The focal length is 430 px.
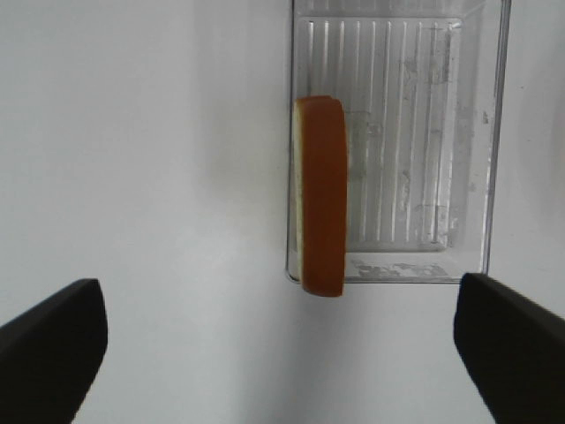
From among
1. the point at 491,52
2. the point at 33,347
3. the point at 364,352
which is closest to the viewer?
the point at 33,347

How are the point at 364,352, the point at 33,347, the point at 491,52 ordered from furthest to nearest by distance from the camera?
the point at 364,352, the point at 491,52, the point at 33,347

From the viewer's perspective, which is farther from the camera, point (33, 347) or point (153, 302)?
point (153, 302)

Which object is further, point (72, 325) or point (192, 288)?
point (192, 288)

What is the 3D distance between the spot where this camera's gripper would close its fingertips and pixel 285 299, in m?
0.221

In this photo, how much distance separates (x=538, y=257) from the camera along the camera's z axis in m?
0.339

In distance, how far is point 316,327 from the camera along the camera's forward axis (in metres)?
0.339

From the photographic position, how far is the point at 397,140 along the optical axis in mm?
324

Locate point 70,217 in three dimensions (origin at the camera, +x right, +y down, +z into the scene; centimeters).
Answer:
(-15.4, 1.8, 32.1)

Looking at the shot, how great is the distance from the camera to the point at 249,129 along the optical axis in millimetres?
319

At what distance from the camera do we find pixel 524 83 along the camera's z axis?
322 mm

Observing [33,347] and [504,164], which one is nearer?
[33,347]

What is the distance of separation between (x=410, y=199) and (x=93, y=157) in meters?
0.236

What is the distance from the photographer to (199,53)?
0.311 metres

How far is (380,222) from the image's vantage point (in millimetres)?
330

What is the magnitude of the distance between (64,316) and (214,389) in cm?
27.4

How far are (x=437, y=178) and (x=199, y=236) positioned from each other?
18.3 centimetres

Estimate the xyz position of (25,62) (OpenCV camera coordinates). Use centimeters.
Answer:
(-17.9, -9.1, 30.8)

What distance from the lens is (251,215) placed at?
32.7 cm

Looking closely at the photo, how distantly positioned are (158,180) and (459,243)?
0.232 m

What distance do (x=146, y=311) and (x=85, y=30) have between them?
20.7 centimetres

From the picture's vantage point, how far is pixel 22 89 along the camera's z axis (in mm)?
309

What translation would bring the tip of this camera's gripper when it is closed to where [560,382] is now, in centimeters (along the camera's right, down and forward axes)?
(5.2, 0.4, -3.9)

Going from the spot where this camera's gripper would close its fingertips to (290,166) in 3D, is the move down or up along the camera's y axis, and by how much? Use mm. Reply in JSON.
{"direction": "up", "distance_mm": 51}

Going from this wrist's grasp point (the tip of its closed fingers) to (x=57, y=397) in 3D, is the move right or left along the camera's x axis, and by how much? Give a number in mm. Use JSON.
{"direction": "left", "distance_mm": 49}

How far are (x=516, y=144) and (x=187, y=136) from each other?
0.799 ft

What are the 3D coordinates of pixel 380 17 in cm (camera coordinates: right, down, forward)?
(7.1, -12.5, 31.2)
